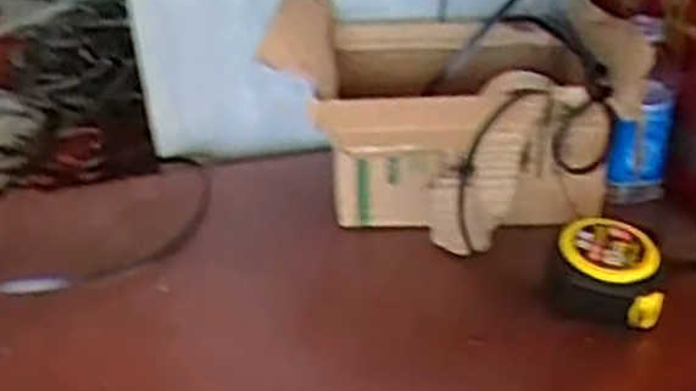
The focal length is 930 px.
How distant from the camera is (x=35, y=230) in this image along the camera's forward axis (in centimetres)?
84.4

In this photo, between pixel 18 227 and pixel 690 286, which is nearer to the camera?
pixel 690 286

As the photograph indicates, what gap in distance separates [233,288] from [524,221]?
0.809ft

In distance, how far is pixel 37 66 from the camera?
247.4cm

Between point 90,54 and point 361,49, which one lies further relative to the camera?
point 90,54

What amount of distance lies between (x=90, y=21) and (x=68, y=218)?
5.997 ft

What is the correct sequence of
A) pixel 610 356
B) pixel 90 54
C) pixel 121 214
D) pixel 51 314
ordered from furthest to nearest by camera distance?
pixel 90 54
pixel 121 214
pixel 51 314
pixel 610 356

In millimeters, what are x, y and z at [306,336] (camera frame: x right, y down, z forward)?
(-29, 99, 652)

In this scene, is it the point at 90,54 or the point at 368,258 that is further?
the point at 90,54

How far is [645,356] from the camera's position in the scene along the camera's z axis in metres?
0.622

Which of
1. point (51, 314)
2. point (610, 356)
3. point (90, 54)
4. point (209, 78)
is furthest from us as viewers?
point (90, 54)

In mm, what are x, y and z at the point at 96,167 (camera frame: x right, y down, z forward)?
(-510, -57, 1911)

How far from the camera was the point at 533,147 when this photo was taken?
734mm

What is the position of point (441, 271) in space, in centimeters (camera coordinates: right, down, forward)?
(7.3, 5.9, 71.6)

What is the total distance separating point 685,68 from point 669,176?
0.100 meters

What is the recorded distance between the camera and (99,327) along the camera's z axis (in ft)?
2.220

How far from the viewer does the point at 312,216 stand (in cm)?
78.6

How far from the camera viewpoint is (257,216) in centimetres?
77.6

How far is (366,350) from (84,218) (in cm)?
32.8

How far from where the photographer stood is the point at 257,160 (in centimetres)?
93.1

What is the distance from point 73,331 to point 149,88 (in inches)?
12.91

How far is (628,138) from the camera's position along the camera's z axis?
748mm
